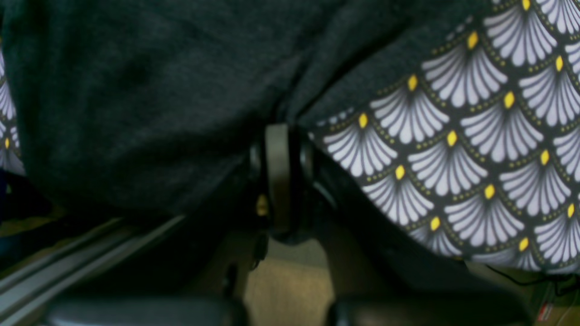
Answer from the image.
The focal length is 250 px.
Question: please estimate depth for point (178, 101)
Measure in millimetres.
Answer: 110 mm, roughly.

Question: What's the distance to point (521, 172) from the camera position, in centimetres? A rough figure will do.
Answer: Approximately 10 cm.

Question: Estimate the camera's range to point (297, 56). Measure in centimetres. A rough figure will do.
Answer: 10 cm or so.

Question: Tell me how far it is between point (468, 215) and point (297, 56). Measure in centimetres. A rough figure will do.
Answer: Just about 10 cm.

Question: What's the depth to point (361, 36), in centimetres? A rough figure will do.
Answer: 10 cm.

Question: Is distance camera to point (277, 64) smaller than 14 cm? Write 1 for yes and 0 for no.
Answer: 1

